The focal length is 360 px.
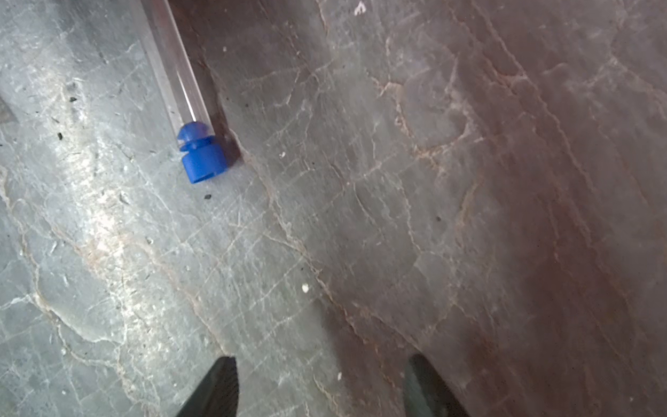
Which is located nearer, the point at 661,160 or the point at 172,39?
the point at 172,39

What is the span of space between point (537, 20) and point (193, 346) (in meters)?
0.20

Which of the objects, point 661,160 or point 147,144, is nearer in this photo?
point 147,144

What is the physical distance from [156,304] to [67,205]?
51 mm

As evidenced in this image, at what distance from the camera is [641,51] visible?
16.7 cm

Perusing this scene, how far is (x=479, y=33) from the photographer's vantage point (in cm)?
15.7

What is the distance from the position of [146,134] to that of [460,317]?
15.3 cm

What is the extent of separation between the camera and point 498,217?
164 millimetres

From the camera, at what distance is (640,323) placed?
17.7cm

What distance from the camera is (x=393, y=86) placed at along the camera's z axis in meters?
0.15

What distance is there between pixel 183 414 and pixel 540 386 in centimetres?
16.1

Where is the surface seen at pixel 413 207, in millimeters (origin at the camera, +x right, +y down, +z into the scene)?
(34, -1, 159)

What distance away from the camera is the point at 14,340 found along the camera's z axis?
0.463 ft

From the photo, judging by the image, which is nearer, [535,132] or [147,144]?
[147,144]

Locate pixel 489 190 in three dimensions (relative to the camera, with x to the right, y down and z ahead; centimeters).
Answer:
(6.9, -0.8, 16.3)

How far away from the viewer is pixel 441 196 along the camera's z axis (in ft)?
0.53

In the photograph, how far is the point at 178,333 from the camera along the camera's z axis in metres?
0.15

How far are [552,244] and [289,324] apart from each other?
0.12m

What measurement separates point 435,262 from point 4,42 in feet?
0.64

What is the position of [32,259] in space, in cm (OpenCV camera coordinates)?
(-12.1, 1.9, 14.0)

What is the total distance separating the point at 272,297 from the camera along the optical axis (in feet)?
0.50
